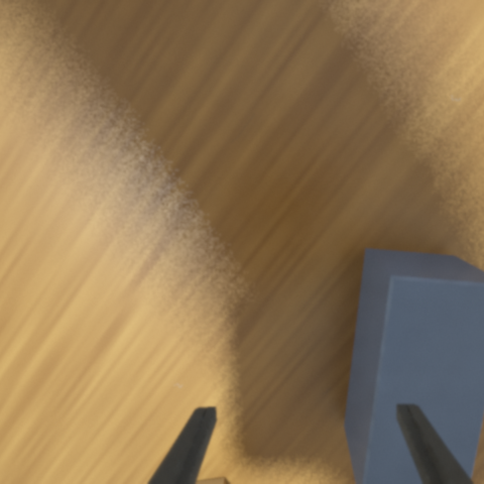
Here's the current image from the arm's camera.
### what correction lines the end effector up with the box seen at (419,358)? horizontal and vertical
Right: 3.2 centimeters; up: 0.8 centimeters

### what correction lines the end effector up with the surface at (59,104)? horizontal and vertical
Left: 8.2 centimeters; up: 8.2 centimeters

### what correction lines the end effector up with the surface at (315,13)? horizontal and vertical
Right: 0.3 centimeters; up: 11.0 centimeters

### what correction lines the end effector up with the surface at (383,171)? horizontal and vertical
Right: 2.7 centimeters; up: 5.9 centimeters

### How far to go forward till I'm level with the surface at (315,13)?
4.7 centimeters

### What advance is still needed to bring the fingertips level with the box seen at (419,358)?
1.3 centimeters

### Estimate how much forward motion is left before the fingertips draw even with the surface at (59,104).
4.6 centimeters

